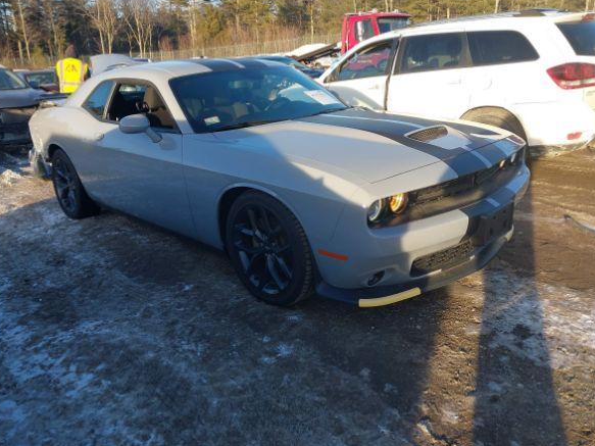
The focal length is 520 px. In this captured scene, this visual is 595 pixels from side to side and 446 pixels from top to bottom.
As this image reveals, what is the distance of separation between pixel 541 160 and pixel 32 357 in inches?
238

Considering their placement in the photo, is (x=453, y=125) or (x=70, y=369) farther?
(x=453, y=125)

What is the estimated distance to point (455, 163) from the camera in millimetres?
2910

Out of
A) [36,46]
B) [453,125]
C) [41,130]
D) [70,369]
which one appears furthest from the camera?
[36,46]

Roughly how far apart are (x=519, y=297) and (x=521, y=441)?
128cm

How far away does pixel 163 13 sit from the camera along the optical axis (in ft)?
201

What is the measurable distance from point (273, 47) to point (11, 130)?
119 feet

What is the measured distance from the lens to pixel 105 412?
2.44 metres

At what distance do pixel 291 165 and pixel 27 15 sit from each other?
204ft

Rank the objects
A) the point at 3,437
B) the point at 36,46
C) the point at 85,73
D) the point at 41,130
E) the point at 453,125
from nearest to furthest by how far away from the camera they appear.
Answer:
the point at 3,437 → the point at 453,125 → the point at 41,130 → the point at 85,73 → the point at 36,46

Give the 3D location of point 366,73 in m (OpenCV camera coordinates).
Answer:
(0.89, -1.92, 6.66)

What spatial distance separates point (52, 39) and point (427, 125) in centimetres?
6123

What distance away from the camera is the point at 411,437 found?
2.17 meters

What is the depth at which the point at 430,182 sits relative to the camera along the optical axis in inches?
108

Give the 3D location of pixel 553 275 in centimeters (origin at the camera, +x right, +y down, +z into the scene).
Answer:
(172, 35, 349)

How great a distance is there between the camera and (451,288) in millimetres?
3379

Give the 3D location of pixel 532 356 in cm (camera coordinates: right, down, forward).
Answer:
(118, 67, 262)

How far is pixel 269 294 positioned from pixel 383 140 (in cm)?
118

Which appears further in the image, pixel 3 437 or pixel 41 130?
pixel 41 130

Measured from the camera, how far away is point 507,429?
7.12 ft

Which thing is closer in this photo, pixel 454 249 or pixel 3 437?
pixel 3 437

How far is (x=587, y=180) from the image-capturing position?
218 inches

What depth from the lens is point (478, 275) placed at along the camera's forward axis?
3546 mm
